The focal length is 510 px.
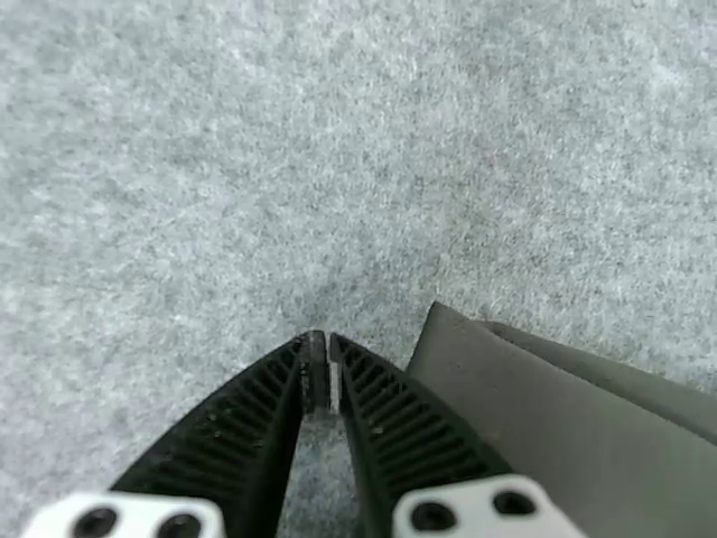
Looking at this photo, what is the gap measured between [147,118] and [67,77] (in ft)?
0.068

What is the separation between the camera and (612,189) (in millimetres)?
174

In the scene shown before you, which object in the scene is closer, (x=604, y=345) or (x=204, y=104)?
(x=204, y=104)

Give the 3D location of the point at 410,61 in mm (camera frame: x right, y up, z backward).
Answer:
(20, 61, -155)

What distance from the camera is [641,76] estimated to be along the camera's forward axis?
17.8cm

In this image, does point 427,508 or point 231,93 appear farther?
point 231,93

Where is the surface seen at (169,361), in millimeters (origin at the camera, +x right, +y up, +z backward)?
(-45, -25, -131)

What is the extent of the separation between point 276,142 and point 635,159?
0.125 meters

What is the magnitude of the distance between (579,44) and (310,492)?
0.540 ft

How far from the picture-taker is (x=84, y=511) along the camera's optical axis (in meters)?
0.072

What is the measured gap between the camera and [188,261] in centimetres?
13.5

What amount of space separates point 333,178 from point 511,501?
9.6cm

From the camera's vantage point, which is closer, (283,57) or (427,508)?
(427,508)

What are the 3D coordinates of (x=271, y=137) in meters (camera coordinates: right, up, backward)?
(-0.020, 0.035, -0.142)

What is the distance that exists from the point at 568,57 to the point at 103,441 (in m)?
0.181

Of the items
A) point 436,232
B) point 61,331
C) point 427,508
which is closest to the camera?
point 427,508

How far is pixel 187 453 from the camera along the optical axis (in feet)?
0.288

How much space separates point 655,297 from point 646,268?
0.011 m

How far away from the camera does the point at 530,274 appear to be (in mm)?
165

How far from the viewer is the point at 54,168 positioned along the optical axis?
0.128 m

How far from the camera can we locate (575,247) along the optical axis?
0.170 metres

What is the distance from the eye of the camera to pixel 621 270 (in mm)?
174

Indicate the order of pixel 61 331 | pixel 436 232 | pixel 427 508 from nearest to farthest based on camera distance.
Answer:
pixel 427 508 < pixel 61 331 < pixel 436 232
